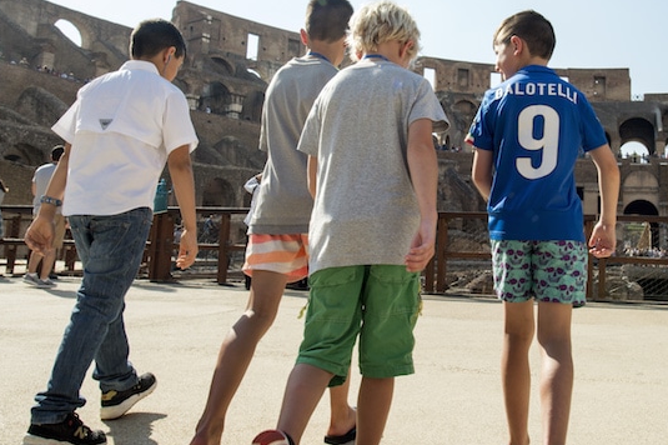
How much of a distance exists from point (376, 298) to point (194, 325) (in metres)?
3.24

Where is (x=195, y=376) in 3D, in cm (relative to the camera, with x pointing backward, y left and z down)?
(-332, 65, 73)

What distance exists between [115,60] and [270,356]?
124 ft

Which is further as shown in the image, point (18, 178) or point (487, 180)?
point (18, 178)

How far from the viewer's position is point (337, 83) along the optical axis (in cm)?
207

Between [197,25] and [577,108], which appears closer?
[577,108]

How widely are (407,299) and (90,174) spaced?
1.29 metres

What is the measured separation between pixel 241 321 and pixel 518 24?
1.44m

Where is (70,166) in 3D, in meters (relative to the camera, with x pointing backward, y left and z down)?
(-2.57, 0.96, -0.21)

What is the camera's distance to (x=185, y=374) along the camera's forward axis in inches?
133

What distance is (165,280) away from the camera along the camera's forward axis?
8.71 m

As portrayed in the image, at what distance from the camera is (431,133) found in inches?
78.0

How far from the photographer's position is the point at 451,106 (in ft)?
139

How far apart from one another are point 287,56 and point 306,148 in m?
47.6

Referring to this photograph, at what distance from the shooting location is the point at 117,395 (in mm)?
2659

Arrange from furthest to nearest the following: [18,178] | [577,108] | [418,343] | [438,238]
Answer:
[18,178] → [438,238] → [418,343] → [577,108]

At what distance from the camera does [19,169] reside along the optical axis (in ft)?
70.5

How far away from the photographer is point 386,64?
2.05 meters

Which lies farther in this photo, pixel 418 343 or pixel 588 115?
pixel 418 343

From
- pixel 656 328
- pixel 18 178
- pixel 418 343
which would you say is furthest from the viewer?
pixel 18 178

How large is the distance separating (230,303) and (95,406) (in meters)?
3.45

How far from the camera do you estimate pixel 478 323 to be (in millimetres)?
5234

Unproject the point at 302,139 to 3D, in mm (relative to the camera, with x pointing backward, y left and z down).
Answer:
(-2163, 98, -276)
